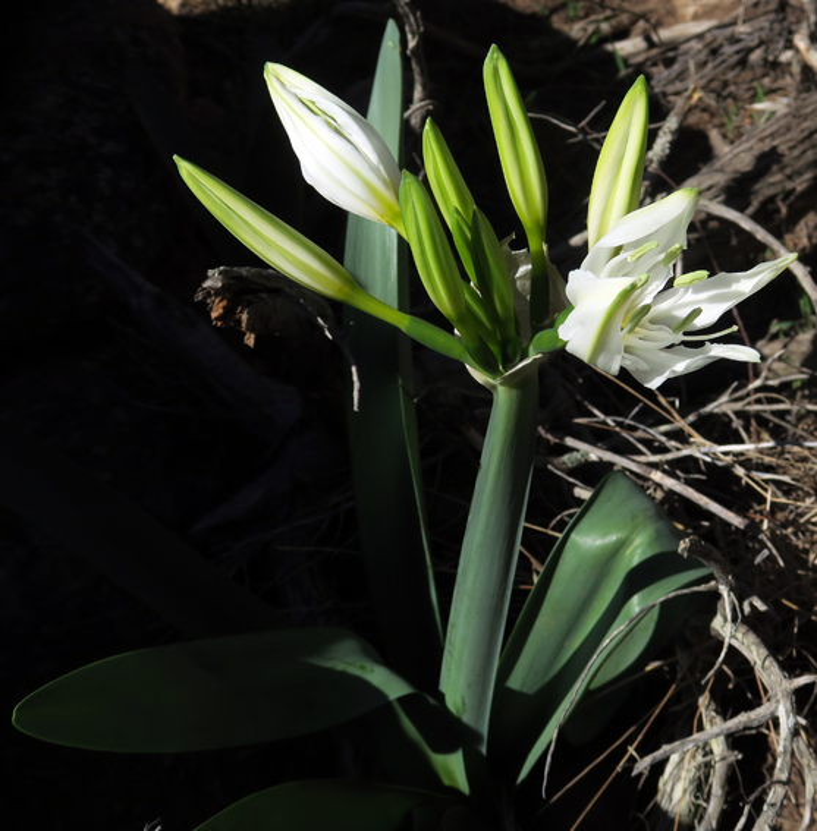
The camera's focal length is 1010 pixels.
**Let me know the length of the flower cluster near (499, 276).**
0.248 m

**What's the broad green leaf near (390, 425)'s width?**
0.037 m

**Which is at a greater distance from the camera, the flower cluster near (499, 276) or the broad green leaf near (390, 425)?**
the broad green leaf

